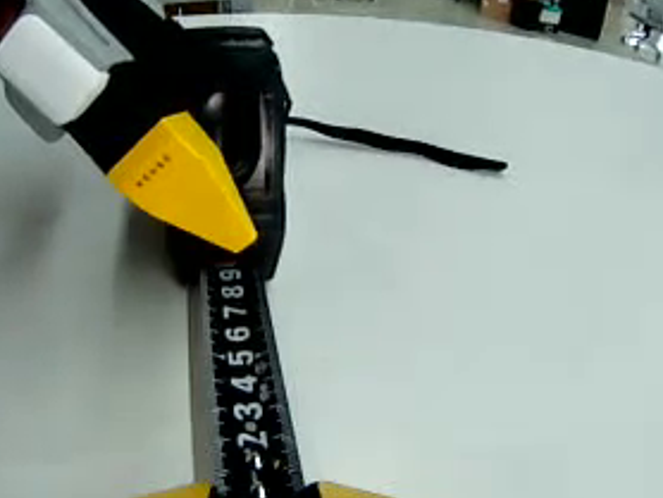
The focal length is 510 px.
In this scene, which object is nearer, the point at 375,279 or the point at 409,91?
the point at 375,279

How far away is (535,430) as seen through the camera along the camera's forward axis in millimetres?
158

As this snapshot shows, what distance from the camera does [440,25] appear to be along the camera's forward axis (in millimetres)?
569

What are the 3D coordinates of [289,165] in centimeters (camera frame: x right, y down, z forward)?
(-2.2, -4.5, 26.9)

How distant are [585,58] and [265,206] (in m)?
0.601

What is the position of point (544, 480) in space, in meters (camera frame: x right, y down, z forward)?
(0.072, 0.075, 0.143)

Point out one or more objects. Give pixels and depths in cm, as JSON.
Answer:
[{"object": "blade", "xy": [242, 384], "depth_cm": 13.9}]

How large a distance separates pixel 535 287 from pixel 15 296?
0.223 m

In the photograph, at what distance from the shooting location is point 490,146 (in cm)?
31.8

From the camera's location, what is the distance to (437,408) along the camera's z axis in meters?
0.162

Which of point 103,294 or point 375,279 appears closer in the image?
point 103,294

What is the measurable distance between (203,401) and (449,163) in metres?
0.209

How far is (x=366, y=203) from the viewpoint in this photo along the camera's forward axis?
0.249 meters

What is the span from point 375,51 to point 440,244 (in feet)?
0.924

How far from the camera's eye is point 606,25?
4.463 metres

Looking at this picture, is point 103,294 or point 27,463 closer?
point 27,463

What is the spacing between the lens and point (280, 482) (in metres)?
0.117

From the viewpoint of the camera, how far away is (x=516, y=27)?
162.41 inches
